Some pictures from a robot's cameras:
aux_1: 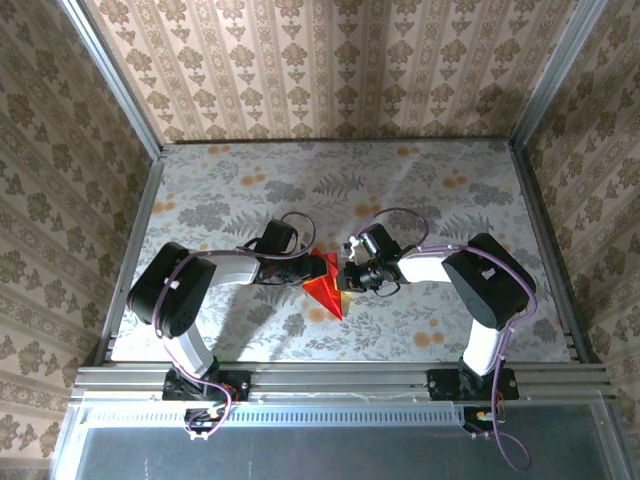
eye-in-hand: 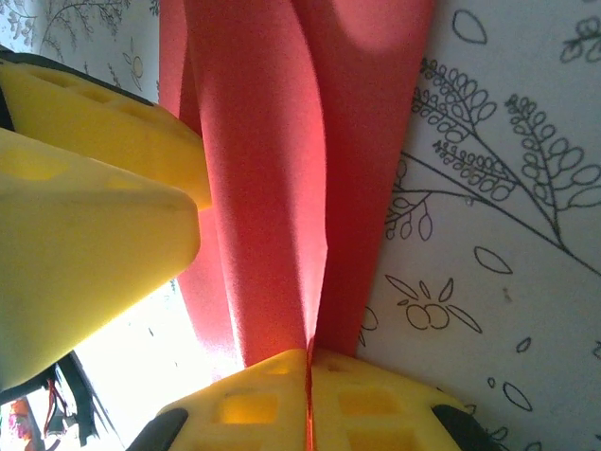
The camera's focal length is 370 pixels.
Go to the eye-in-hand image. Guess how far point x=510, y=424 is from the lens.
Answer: 6.3 cm
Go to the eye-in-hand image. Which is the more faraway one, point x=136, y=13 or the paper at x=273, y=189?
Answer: point x=136, y=13
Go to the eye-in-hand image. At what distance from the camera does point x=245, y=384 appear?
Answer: 7.2 cm
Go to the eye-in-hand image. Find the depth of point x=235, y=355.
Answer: 12.3 cm
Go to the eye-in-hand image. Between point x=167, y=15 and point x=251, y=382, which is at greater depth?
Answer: point x=167, y=15
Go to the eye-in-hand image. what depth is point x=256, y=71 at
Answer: 8.3 cm
